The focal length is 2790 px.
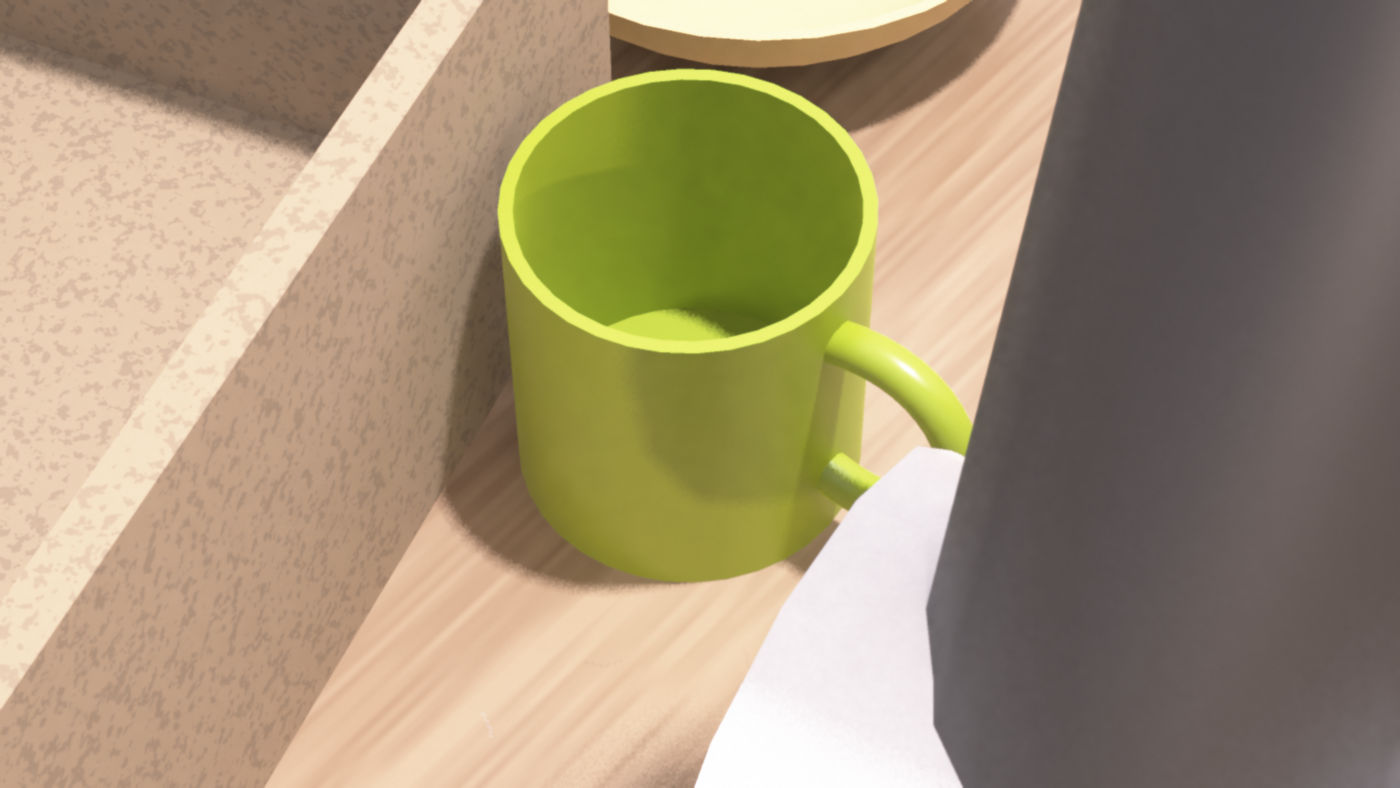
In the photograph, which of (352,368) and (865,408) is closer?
(352,368)

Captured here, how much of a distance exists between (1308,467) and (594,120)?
302 millimetres

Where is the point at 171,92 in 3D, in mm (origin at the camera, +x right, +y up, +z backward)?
(-135, 77, -712)

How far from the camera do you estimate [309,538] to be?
56.9 cm

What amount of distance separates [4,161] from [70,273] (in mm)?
43

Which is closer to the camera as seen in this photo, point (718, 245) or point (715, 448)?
point (715, 448)

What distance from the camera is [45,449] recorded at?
64.2 cm

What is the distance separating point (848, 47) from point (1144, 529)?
1.156 ft

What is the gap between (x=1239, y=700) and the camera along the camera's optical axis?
0.35 metres

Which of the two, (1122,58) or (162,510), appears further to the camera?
(162,510)

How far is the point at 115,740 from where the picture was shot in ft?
1.67

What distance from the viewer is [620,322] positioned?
66.3cm

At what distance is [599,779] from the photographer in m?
0.59

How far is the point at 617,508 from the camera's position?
0.61m

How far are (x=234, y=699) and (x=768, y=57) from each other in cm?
21.7

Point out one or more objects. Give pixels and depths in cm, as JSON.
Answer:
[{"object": "mug", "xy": [698, 258], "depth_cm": 65.2}]

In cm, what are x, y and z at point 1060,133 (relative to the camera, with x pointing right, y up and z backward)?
(4.4, 3.2, -34.2)

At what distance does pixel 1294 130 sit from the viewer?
0.998 feet
